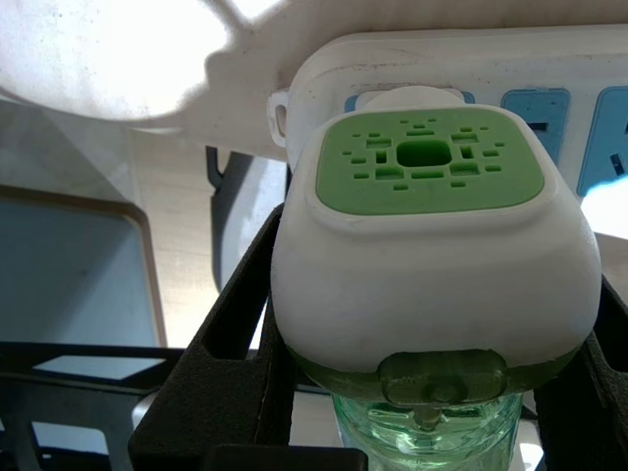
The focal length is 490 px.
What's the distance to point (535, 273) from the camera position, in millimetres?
The camera is 71 millimetres from point (535, 273).
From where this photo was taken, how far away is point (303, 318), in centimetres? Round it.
Approximately 8 centimetres.
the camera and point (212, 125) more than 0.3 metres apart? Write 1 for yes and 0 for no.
0
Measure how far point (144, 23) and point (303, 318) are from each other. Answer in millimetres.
Around 115 millimetres, point to point.
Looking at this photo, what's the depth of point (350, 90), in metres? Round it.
The camera is 0.13 metres from point (350, 90).
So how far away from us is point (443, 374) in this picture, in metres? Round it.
Its depth is about 0.07 metres.
